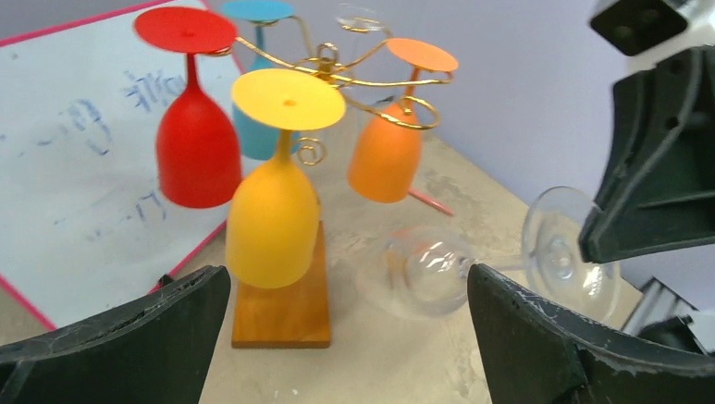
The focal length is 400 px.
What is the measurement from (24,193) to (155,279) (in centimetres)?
16.3

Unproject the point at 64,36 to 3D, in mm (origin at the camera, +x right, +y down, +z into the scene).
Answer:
(-318, -180, 437)

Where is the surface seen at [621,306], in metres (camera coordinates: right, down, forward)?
(0.470, 0.186, 0.688)

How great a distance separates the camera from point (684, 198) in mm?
195

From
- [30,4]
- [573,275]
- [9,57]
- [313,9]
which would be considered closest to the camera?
[573,275]

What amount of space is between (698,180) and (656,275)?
0.689 metres

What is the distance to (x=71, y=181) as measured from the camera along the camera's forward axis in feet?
1.409

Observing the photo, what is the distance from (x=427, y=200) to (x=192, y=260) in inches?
17.11

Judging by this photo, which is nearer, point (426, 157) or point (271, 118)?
point (271, 118)

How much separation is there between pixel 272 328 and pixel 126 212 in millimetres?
223

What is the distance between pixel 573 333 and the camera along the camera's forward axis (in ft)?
0.263

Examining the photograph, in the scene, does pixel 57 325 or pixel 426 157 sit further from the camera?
pixel 426 157

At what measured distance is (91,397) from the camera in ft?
0.243

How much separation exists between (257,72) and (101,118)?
286 millimetres

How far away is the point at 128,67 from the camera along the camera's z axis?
492mm

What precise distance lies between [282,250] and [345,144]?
562mm

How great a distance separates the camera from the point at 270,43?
736mm

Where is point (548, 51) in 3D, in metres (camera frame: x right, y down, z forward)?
(0.370, -0.291, 0.755)

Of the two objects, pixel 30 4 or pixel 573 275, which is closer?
pixel 573 275

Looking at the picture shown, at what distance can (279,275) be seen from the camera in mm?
341

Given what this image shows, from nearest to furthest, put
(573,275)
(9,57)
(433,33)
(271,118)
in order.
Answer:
1. (573,275)
2. (271,118)
3. (9,57)
4. (433,33)

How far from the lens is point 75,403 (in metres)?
0.070

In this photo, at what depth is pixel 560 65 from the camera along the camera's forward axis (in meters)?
0.747
